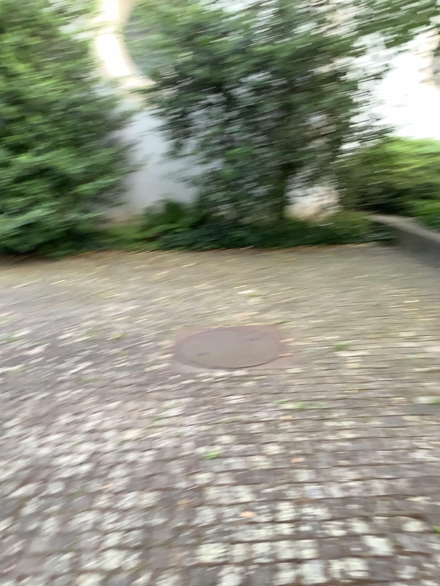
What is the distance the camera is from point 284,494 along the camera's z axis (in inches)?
83.5

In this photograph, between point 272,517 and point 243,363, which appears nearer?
point 272,517

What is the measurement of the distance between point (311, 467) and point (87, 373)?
5.82ft

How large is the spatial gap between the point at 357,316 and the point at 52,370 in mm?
2578

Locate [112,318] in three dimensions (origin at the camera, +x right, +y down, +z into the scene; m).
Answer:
(-1.01, 0.25, 4.54)

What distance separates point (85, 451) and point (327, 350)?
191cm

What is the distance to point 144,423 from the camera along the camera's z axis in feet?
8.95

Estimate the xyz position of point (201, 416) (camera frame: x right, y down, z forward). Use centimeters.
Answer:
(-11, 71, 277)

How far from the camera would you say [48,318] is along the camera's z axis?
4.61 meters

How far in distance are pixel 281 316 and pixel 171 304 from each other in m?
1.15

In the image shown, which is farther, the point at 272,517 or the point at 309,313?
the point at 309,313

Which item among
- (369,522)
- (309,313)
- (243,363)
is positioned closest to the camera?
(369,522)

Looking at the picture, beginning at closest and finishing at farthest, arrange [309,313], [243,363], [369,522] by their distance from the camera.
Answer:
[369,522]
[243,363]
[309,313]

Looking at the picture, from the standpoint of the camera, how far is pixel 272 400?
9.59 ft

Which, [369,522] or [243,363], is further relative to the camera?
[243,363]

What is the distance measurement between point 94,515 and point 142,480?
0.27m

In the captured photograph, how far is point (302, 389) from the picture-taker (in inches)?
120

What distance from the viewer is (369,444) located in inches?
96.0

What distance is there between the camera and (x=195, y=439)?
2555 mm

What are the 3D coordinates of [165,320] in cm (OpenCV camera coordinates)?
(-51, 27, 443)

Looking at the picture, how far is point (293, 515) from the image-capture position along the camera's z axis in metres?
2.00

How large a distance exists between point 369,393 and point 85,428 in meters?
1.66

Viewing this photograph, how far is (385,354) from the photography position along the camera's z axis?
346 centimetres
